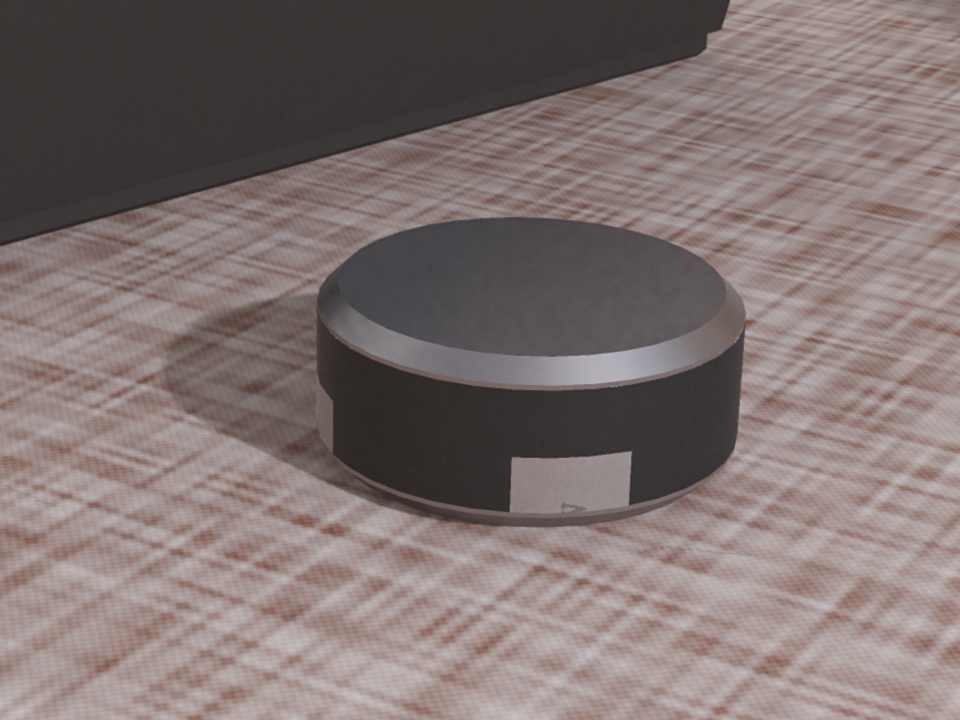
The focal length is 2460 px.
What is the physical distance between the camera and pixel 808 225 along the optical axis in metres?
0.629

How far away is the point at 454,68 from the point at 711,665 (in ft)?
0.991

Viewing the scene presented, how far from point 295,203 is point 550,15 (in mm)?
114

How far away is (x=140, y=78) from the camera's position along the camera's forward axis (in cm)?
60.0

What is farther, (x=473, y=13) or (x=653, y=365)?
(x=473, y=13)

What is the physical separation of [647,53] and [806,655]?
0.359 meters

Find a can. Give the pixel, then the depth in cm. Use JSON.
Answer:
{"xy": [529, 370], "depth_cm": 45.1}

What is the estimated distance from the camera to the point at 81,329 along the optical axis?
551 mm

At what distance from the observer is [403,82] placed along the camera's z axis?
674 millimetres

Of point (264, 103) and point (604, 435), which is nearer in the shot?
point (604, 435)

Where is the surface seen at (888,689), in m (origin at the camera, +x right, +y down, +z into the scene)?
(0.069, 0.055, 0.414)

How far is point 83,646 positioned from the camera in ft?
1.377

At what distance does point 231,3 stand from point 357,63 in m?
0.056

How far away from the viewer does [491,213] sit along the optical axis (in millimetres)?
631

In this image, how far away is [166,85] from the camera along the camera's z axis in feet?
1.993

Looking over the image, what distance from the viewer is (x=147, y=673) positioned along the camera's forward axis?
16.22 inches

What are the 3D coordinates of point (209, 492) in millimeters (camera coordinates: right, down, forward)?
(-52, 26, 476)

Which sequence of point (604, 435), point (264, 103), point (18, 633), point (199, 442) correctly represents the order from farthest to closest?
point (264, 103) > point (199, 442) > point (604, 435) > point (18, 633)
